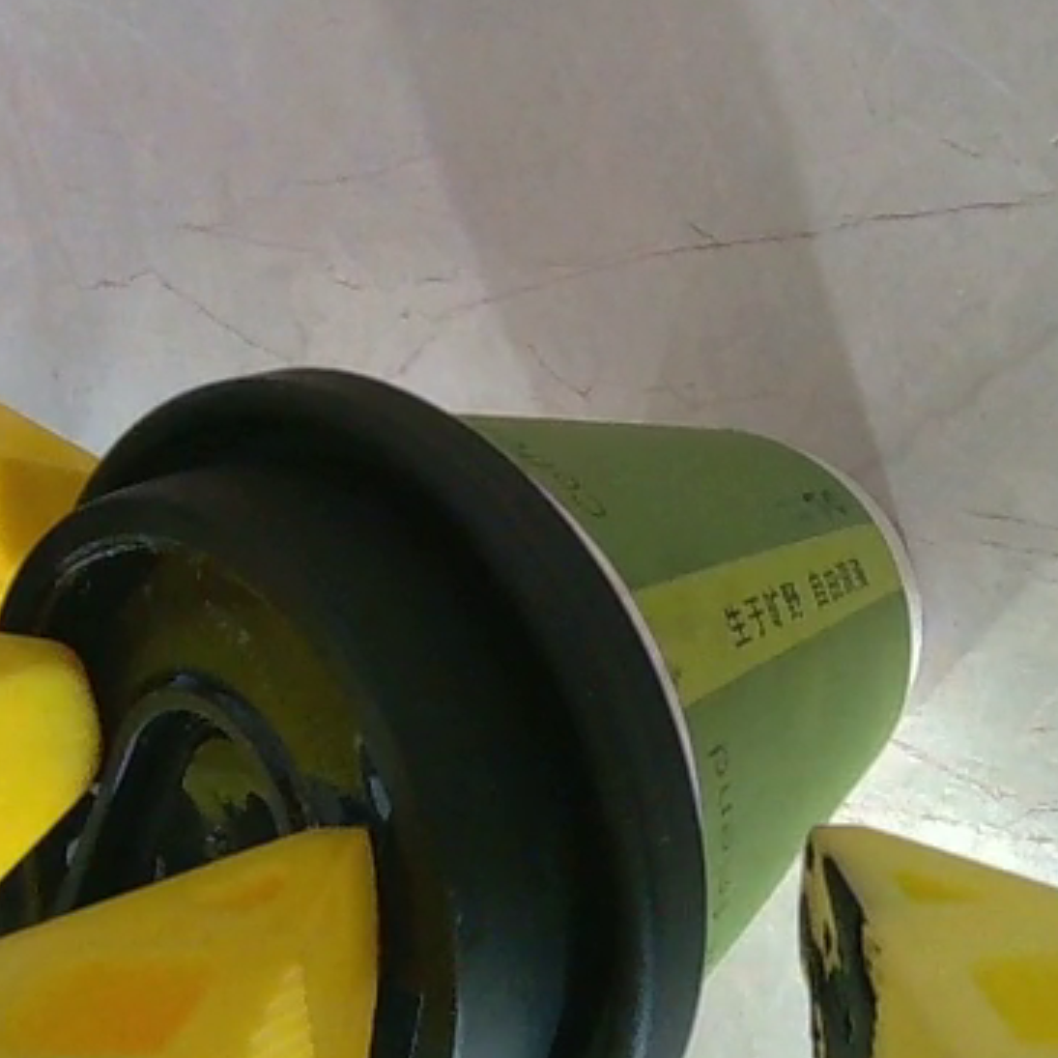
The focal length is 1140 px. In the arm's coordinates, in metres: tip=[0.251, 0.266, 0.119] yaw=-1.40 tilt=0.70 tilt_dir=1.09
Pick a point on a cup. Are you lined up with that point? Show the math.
Cup: pixel (775, 598)
Going straight down, the gripper lands at: (590, 885)
Error right in the image ≈ -0.004 m
Error up in the image ≈ 0.016 m
Image right, in the arm's axes = (cos(yaw), sin(yaw)) = (cos(-1.40), sin(-1.40)) = (0.170, -0.985)
Image up, in the arm's axes = (-sin(yaw), cos(yaw)) = (0.985, 0.170)
Move = error right × image right + error up × image up = -0.004 × (0.170, -0.985) + 0.016 × (0.985, 0.170) = (0.015, 0.007) m
Target = tip + move = (0.251, 0.266) + (0.015, 0.007) = (0.266, 0.273) m
Length of the move = √(0.015² + 0.007²) = 0.017 m
Lined up (within 0.02 m)? 0.017 < 0.02, so yes
